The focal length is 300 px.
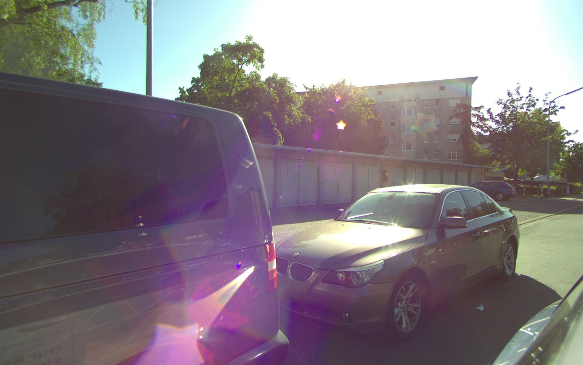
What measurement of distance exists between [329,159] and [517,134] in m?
26.5

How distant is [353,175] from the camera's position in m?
17.6

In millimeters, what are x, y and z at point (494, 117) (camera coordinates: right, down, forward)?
(23640, -6705, 34417)

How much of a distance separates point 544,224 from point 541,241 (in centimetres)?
394

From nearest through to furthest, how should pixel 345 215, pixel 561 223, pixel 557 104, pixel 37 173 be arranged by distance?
pixel 37 173
pixel 345 215
pixel 561 223
pixel 557 104

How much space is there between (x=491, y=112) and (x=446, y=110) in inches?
450

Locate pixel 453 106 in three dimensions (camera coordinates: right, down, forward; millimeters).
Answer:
(25416, -10675, 46202)

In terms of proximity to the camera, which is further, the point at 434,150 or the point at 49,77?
the point at 434,150

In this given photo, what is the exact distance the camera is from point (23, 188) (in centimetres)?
102

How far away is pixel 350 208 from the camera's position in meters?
4.80

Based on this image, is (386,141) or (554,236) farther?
(386,141)

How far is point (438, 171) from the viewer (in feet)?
79.5

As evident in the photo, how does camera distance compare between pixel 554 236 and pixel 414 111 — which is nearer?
pixel 554 236

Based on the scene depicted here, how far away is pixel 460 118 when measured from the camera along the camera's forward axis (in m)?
46.0

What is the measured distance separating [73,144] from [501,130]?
38079 millimetres

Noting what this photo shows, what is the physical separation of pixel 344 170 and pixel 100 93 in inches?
641

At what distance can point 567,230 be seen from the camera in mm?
9071

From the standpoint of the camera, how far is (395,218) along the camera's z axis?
16.7 ft

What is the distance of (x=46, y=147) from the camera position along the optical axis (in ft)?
4.02

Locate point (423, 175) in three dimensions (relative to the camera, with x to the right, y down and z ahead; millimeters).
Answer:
(10245, -288, 22758)

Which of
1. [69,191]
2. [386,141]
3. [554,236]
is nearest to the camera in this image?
[69,191]

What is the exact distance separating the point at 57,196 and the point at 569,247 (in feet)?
30.2

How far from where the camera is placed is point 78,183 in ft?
4.14
